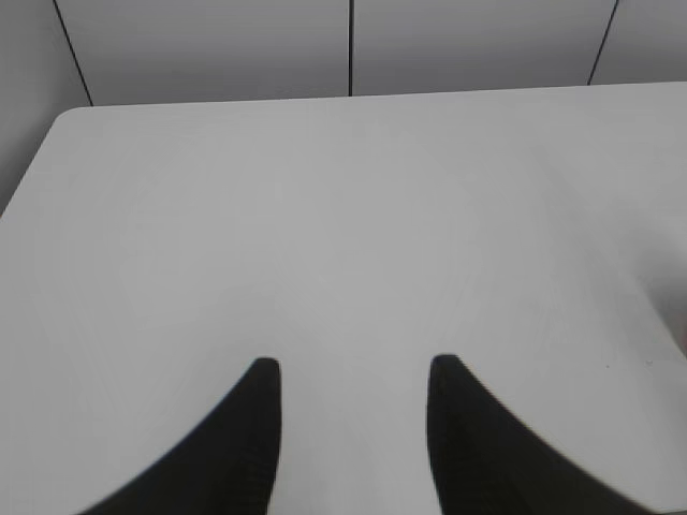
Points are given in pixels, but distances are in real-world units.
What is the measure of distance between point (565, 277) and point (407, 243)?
0.144 metres

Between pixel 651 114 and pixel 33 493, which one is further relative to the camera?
pixel 651 114

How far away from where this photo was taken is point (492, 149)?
0.619 m

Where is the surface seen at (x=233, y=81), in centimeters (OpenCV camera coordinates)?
(-15.3, -22.1, 73.8)

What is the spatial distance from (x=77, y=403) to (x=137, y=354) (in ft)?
0.172

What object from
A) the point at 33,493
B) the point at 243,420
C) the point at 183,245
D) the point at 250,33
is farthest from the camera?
the point at 250,33

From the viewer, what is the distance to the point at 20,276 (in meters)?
0.474

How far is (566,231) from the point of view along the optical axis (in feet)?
1.710

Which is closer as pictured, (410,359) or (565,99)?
(410,359)

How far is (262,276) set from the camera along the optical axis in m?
0.476

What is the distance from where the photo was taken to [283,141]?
0.628 m

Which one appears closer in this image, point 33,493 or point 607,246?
point 33,493

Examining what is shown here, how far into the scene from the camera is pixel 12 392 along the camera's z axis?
1.288 ft

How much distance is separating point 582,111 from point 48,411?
0.662 metres

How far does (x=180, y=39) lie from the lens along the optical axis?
0.693 metres

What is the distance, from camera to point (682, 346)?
1.399 ft

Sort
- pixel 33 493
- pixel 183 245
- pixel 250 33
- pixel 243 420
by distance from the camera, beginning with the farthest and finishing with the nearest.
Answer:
pixel 250 33
pixel 183 245
pixel 33 493
pixel 243 420

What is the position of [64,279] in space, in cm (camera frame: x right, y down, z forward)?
(-24.7, 3.5, 47.1)

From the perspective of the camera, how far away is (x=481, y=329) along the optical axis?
43.5 cm

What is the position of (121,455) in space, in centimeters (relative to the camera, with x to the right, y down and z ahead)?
(-15.0, 14.5, 35.9)

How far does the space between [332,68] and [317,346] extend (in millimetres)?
454

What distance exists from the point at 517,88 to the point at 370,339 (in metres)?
0.530

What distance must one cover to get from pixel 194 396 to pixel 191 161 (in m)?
0.297
